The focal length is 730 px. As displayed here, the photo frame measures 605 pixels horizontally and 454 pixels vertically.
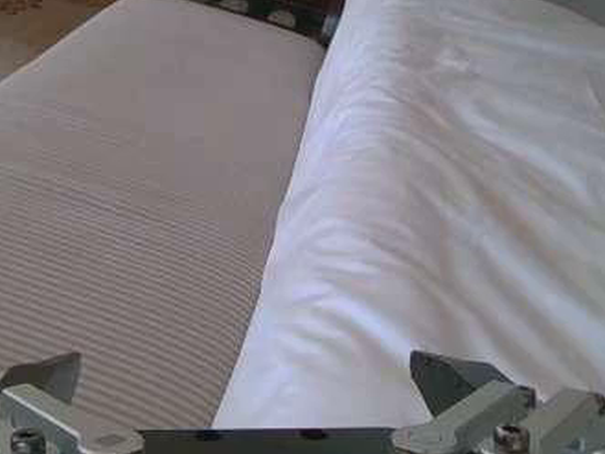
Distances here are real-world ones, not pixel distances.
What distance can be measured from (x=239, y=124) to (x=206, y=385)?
0.541 m

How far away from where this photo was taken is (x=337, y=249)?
0.589 m

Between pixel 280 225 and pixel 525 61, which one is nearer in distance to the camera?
pixel 280 225

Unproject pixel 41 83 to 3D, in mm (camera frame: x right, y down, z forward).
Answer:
(-383, -211, 1019)

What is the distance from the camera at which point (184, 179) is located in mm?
911

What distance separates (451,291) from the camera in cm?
55.4

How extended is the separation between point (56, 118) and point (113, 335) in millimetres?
413

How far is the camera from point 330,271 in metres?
0.567

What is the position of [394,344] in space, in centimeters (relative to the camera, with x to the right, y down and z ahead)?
(5.8, 7.5, 48.2)

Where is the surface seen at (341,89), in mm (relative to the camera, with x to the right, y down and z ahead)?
(52, -194, 1023)

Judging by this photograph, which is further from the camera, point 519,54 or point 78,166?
point 519,54

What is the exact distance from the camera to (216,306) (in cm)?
72.9

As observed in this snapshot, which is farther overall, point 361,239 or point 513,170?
point 513,170

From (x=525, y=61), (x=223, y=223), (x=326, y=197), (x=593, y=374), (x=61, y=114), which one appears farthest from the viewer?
(x=525, y=61)

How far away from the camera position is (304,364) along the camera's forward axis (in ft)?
1.574

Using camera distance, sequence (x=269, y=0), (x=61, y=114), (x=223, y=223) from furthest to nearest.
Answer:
(x=269, y=0)
(x=61, y=114)
(x=223, y=223)

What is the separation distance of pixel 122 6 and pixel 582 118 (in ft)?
2.927

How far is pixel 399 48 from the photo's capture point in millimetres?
1051

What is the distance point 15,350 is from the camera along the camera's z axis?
595 mm

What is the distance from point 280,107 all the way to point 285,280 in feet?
2.038

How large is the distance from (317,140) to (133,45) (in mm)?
471

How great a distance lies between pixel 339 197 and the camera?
26.49 inches

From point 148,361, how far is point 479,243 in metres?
0.302
